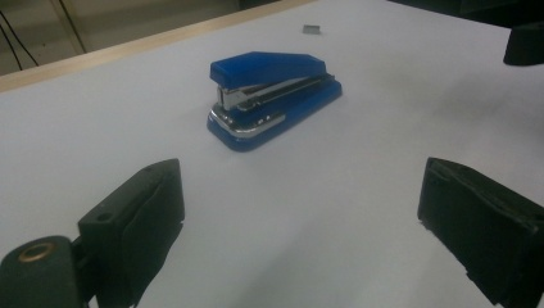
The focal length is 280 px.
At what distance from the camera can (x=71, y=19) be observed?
1155mm

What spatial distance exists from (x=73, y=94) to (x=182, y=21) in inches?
54.85

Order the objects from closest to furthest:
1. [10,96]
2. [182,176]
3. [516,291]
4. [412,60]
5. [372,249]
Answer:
[516,291]
[372,249]
[182,176]
[10,96]
[412,60]

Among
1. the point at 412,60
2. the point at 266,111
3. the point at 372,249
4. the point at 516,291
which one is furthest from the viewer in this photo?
the point at 412,60

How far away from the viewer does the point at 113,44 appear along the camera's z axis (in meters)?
1.317

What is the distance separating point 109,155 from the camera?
0.217m

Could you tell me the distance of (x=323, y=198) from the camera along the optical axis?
18.9 centimetres

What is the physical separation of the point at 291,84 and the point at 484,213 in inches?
7.77

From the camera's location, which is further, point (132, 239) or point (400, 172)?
point (400, 172)

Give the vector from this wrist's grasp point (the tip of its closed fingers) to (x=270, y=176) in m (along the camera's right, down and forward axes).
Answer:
(-0.011, 0.009, 0.090)

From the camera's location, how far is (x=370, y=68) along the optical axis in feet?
1.059

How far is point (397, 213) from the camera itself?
18.1cm

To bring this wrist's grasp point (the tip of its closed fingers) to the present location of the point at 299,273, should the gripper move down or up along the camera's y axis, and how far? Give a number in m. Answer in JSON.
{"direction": "down", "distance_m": 0.058}

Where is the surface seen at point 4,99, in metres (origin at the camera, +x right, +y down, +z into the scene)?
(-0.262, -0.054, 0.271)

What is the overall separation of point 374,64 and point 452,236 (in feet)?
0.958

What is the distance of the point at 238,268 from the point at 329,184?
3.36 inches

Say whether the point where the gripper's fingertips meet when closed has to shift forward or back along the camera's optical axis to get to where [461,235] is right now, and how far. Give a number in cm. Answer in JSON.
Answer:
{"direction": "back", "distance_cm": 3.9}

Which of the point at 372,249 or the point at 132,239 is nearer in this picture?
the point at 132,239

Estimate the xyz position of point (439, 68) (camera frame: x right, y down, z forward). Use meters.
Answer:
(0.197, -0.101, 0.325)

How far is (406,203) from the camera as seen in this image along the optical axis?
18.7cm

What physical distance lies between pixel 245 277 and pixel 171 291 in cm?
3.9

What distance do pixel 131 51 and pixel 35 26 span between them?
1046mm

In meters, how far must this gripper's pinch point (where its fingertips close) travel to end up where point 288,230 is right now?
0.071

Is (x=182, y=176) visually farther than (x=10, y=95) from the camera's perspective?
No

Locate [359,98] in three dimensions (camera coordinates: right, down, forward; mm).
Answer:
(88, -56, 278)

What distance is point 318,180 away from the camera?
0.660ft

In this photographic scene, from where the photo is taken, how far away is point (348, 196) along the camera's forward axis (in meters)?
0.191
